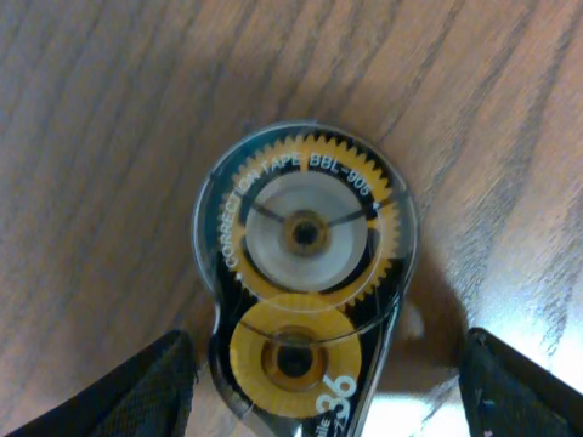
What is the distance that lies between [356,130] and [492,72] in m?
0.03

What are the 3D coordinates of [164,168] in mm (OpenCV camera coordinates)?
(-30, -12, 97)

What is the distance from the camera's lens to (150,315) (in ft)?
0.34

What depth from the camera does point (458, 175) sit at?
0.291ft

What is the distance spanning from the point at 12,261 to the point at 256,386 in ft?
0.23

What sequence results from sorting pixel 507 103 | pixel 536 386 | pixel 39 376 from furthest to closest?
pixel 39 376 → pixel 507 103 → pixel 536 386

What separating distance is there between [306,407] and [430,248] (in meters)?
0.05

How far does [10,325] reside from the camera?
0.11 meters

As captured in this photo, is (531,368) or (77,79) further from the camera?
(77,79)

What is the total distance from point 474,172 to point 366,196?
2.7 centimetres

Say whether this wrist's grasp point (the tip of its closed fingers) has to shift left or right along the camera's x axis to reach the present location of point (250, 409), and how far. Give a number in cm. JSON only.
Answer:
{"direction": "left", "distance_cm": 1.7}

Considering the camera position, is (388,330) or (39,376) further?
(39,376)

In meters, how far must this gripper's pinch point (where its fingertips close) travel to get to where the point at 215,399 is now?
0.03

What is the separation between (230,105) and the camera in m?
0.09

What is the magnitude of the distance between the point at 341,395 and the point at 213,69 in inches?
3.10

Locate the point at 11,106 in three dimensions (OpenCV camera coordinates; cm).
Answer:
(-6.7, -2.7, 10.0)

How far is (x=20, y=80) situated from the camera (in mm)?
99

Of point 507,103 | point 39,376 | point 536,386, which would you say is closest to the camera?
point 536,386

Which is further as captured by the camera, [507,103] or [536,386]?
[507,103]

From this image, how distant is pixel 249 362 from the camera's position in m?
0.09

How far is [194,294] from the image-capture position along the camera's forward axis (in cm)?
10.0

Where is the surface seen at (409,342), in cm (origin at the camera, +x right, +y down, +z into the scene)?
(2.9, 3.1, 9.5)

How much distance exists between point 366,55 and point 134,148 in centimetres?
5.9

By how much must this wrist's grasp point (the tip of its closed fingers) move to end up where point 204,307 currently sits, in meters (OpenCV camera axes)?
(-0.029, -0.012, 0.005)

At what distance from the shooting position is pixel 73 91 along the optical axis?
9.8 centimetres

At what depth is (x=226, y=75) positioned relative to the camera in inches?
3.65
